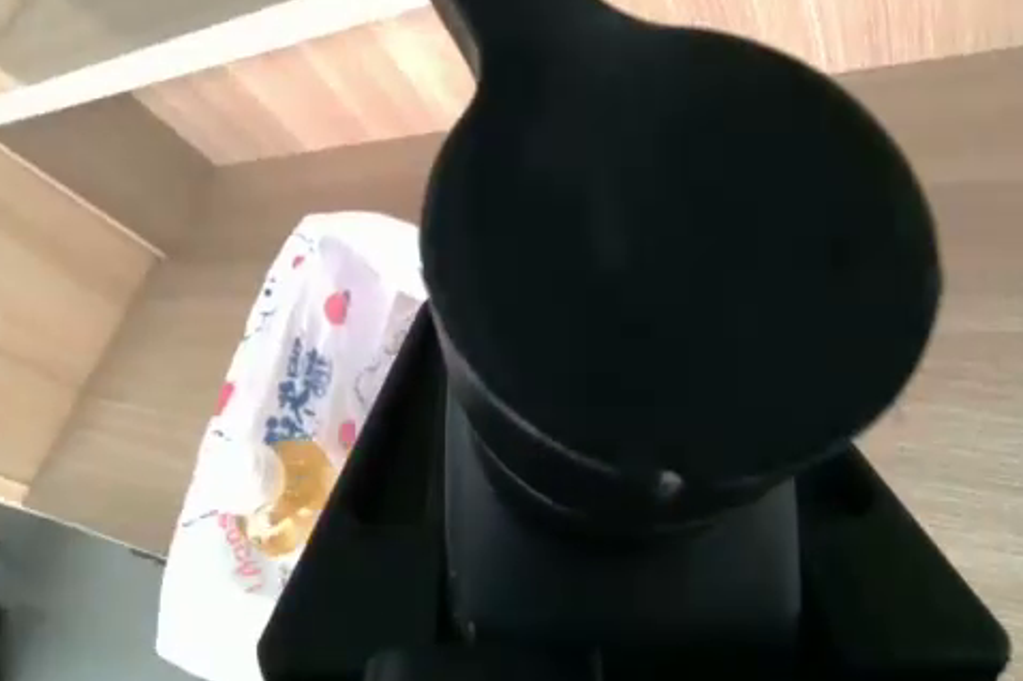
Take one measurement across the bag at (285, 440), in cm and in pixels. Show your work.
Real span ~ 34.7 cm
Edges: (198, 675), (371, 214)
Apparent span = sqrt((371 - 198)**2 + (675 - 214)**2) = 492 px
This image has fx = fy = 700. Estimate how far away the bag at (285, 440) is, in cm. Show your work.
Distance from the camera = focal length * real span / apparent span = 700 * 34.7 / 492 = 49.4 cm
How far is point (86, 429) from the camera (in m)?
0.763
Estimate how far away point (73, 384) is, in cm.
79.8
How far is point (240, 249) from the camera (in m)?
0.811
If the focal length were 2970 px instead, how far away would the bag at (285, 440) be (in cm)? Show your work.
Distance from the camera = focal length * real span / apparent span = 2970 * 34.7 / 492 = 209.5 cm
